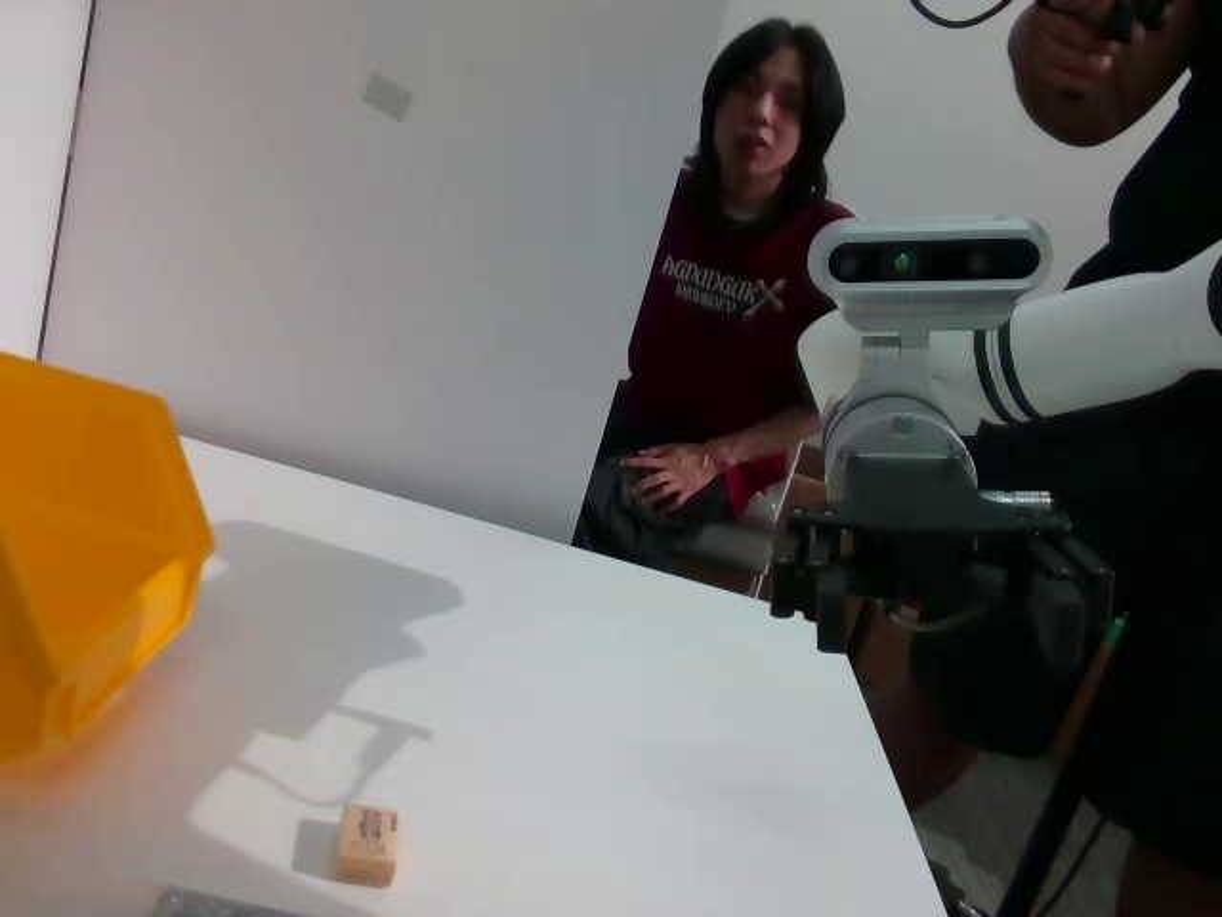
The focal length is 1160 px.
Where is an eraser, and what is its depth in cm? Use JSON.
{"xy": [369, 845], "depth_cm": 44.3}
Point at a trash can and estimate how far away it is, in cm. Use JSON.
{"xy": [77, 572], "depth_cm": 52.1}
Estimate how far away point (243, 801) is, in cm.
46.7
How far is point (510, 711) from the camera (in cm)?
59.5
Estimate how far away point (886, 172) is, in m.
2.783
